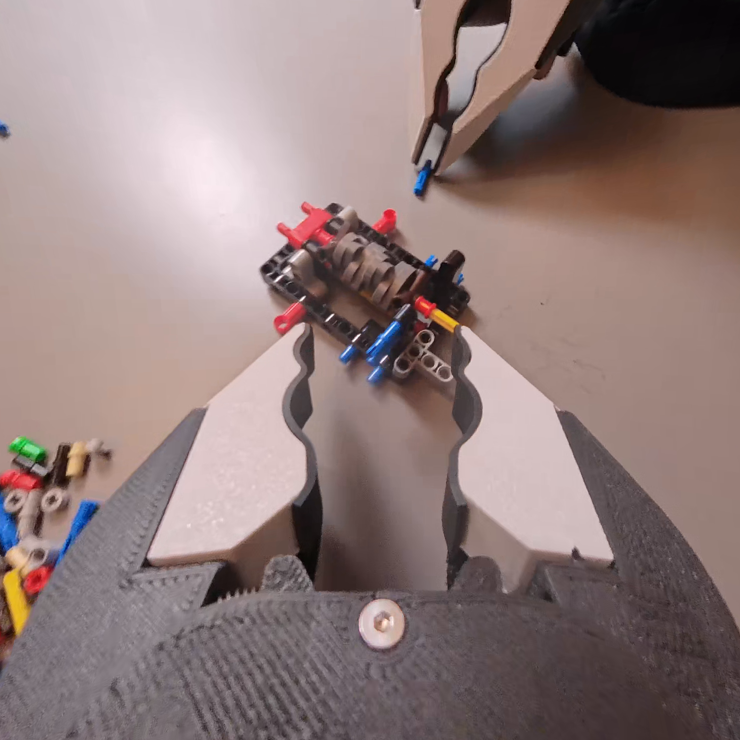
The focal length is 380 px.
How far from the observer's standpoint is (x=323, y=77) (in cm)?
24.9

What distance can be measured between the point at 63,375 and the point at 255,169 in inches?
5.70

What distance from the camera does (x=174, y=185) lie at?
0.708ft

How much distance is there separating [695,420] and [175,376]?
0.772 feet

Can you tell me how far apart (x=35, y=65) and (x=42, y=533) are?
0.29 m

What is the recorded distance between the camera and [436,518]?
0.15m

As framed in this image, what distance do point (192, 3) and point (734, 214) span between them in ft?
1.27

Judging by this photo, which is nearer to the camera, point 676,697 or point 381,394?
point 676,697

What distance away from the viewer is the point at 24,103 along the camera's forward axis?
0.24 meters

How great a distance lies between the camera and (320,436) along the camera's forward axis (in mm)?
165

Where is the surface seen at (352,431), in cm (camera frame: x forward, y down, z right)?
(16.6, 2.7, -0.7)

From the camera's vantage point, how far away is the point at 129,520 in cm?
6.9

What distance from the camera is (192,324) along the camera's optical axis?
0.18 metres

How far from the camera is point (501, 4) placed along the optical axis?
202 mm

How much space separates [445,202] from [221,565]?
0.677 feet

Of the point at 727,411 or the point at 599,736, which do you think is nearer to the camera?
the point at 599,736

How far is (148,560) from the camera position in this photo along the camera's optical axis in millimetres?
63

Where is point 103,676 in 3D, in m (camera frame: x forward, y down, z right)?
(0.050, 0.039, -0.034)

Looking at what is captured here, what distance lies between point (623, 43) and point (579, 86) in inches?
1.28

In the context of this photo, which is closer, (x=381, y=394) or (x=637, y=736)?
(x=637, y=736)

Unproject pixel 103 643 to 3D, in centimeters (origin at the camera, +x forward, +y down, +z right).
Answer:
(5.4, 3.7, -3.6)
